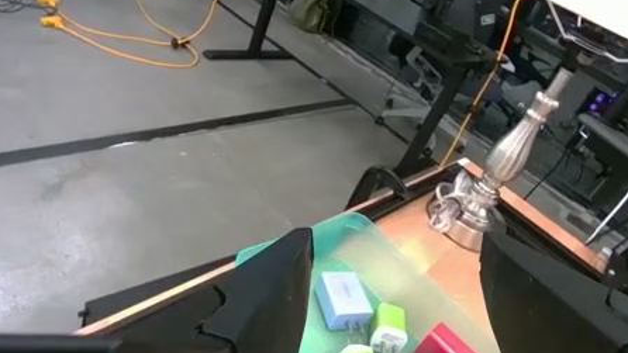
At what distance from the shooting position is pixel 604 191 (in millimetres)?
2945

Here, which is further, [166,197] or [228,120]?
[228,120]

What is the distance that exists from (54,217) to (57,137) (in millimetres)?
438

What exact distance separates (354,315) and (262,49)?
3.029 m

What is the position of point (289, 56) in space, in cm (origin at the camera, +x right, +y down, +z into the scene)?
(-17.4, -87.5, 334.2)

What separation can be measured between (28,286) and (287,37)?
279.4 centimetres

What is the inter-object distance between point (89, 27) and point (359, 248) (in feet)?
8.483

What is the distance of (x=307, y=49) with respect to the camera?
3.599 m

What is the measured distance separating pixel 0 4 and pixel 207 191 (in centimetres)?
159.7

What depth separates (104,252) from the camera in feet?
4.914

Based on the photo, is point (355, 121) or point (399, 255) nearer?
point (399, 255)

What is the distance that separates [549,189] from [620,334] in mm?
3467

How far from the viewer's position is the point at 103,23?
106.53 inches

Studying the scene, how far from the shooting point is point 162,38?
2828 millimetres

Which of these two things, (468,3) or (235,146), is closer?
(235,146)

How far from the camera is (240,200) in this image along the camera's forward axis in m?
1.927

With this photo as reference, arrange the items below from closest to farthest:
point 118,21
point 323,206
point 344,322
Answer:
point 344,322, point 323,206, point 118,21

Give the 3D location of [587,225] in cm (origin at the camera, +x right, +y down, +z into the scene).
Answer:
(182.0, 32.9, 288.0)

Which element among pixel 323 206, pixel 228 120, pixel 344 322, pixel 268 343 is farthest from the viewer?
pixel 228 120

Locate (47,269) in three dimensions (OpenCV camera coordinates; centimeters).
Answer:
(-77.1, 26.9, 138.7)

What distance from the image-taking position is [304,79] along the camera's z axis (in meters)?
3.148

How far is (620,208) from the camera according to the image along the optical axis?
3.300 feet

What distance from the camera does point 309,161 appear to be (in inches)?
92.71
